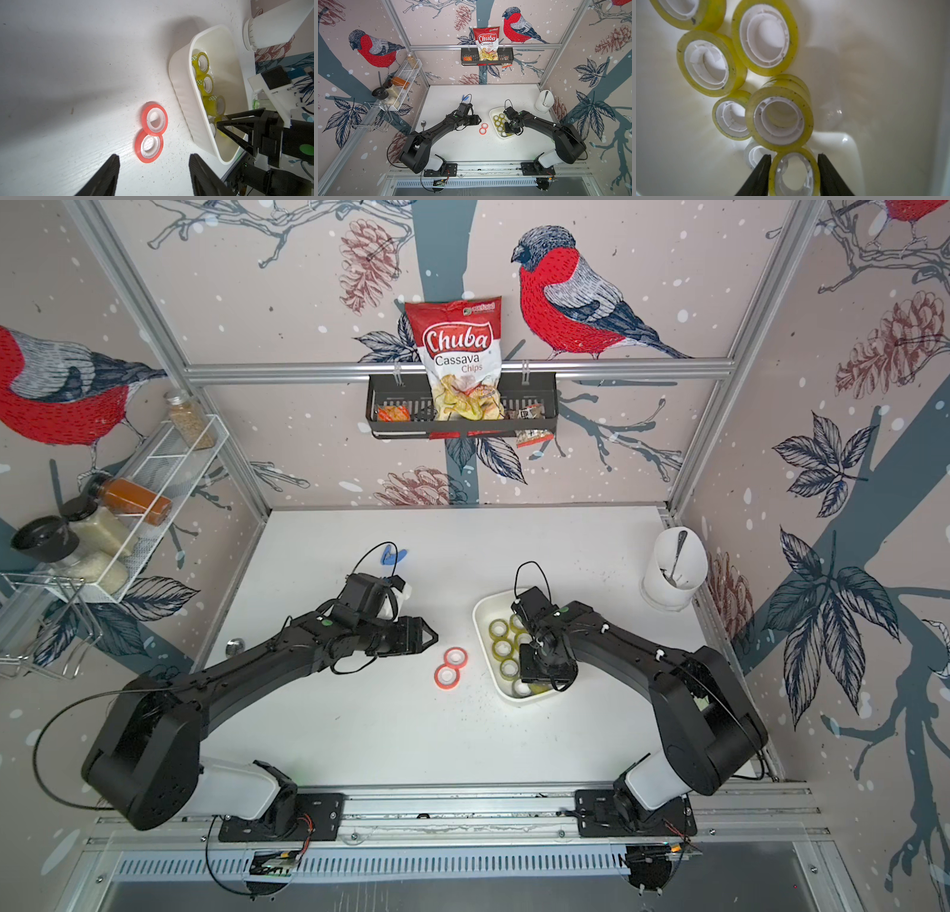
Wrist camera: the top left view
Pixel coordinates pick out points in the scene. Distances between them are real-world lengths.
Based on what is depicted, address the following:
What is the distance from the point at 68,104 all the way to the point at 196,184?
15.7cm

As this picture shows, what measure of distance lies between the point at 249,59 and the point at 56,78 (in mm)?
608

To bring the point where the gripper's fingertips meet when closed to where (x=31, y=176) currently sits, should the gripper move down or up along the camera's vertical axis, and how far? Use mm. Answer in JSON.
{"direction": "down", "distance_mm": 31}

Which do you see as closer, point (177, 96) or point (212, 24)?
point (177, 96)

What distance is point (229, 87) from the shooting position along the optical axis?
10.65 inches

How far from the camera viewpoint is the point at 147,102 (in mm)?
195

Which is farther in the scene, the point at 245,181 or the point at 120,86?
the point at 245,181

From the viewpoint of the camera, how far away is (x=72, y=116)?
0.138m

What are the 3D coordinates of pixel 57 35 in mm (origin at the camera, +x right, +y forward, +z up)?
(-116, 131, 68)

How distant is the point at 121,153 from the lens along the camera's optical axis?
6.70 inches

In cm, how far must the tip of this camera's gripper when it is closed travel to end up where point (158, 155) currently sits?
11.3

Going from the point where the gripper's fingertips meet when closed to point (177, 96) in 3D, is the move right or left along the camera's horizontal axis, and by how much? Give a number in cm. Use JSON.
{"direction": "right", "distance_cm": 4.4}

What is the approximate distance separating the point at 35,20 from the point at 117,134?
0.523ft

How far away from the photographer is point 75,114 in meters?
0.140

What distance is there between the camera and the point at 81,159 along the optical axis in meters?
0.143

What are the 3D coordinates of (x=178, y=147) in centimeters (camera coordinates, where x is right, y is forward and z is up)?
(4.9, 23.4, -10.3)

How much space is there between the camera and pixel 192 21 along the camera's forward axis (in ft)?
0.858

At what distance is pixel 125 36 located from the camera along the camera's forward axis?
0.175 metres

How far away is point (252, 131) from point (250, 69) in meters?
0.380

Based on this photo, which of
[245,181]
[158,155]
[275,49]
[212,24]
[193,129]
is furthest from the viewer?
[275,49]

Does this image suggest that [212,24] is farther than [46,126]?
Yes

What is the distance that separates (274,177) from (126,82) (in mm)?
486

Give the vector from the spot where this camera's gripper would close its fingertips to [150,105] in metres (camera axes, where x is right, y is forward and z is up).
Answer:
(-0.009, 0.095, 0.035)

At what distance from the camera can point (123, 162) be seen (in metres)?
0.172

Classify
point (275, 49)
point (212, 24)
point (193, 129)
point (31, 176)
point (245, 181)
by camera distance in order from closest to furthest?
1. point (31, 176)
2. point (193, 129)
3. point (212, 24)
4. point (245, 181)
5. point (275, 49)

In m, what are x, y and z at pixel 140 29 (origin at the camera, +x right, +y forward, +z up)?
(-0.026, 0.189, 0.106)

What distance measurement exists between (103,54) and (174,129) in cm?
18.2
